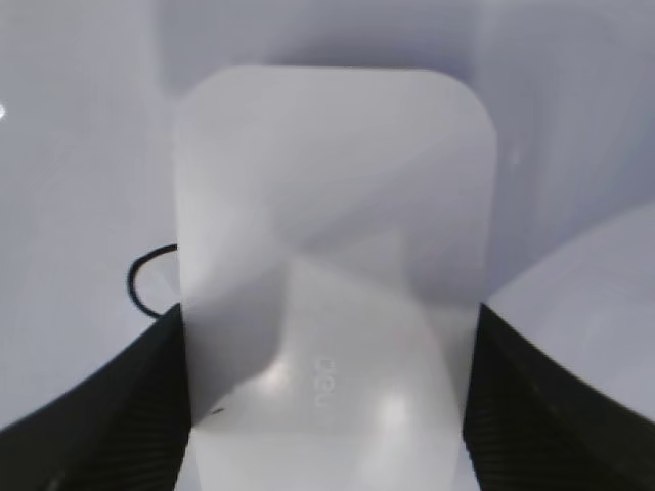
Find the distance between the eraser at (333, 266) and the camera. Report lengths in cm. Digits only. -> 10.2
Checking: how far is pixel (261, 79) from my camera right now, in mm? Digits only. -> 94
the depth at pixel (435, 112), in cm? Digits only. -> 9.4
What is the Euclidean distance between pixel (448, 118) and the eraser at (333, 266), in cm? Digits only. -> 3.6
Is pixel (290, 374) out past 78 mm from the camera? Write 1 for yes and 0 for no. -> 1
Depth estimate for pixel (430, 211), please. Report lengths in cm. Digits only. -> 9.9
